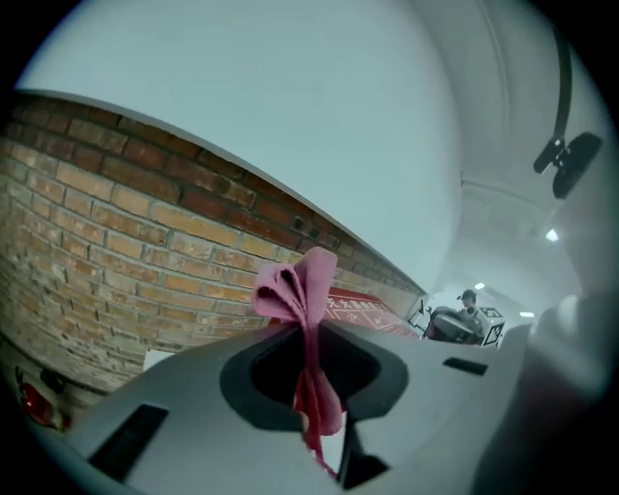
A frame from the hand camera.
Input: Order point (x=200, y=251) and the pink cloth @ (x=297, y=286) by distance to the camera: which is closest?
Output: The pink cloth @ (x=297, y=286) is nearer the lens.
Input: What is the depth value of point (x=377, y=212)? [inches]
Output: Its depth is about 17.1 in.
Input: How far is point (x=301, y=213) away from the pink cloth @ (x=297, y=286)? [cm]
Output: Best guess: 38.1 cm.
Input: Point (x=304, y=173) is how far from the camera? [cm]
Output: Maybe 27.0 cm.
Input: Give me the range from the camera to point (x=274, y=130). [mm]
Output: Depth: 210 mm.
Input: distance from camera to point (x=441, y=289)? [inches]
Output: Approximately 94.4 in.
